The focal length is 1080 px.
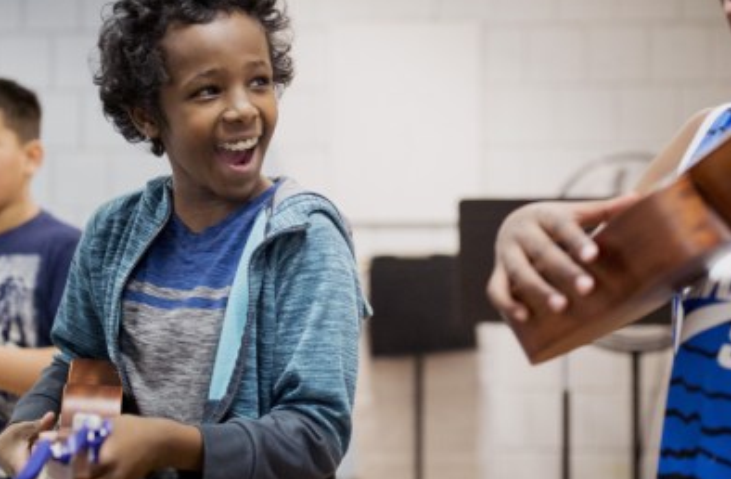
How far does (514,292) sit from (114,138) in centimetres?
363

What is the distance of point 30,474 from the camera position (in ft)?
2.93

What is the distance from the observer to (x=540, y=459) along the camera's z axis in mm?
4167

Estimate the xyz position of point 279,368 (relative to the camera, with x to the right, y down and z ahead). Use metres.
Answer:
(-0.09, 0.14, 1.18)

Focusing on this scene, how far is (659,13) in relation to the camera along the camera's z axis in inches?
161

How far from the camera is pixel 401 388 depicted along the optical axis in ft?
13.4

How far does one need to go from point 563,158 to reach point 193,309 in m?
3.08

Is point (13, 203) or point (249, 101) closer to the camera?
point (249, 101)

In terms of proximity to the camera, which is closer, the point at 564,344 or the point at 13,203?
the point at 564,344

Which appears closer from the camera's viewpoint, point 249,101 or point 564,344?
point 564,344

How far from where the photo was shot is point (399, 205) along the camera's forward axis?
4.18 metres

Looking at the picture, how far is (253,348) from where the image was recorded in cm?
118

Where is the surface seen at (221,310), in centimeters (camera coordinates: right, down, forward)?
(-16, 8, 121)

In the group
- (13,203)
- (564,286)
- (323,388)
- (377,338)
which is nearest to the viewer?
(564,286)

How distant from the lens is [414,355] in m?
4.04

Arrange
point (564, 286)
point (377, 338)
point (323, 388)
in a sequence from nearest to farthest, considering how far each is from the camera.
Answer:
point (564, 286) → point (323, 388) → point (377, 338)

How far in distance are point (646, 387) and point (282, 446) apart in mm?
3252

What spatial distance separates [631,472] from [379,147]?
1.55m

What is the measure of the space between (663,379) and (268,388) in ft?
10.4

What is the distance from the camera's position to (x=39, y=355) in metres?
2.01

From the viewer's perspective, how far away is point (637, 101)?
411cm

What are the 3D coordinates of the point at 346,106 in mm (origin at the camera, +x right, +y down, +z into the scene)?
(-75, -515, 4196)

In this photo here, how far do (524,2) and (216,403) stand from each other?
3.26m
